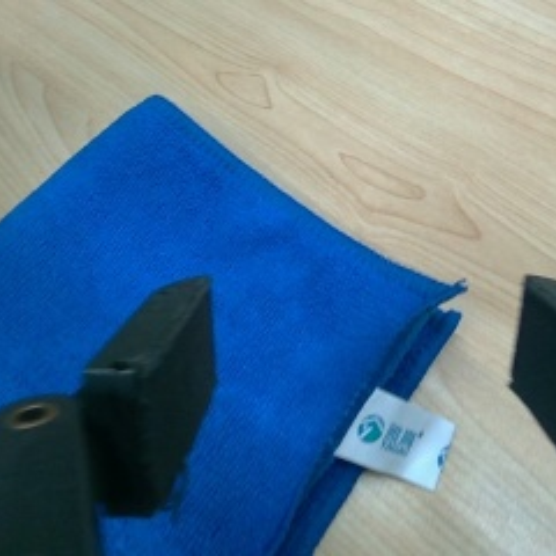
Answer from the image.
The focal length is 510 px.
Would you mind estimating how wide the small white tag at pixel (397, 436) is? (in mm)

20 millimetres

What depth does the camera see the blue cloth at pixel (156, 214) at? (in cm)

17.9 centimetres

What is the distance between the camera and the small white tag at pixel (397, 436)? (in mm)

140 millimetres

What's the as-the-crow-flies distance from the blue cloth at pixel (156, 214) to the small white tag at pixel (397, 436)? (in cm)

11.1 centimetres

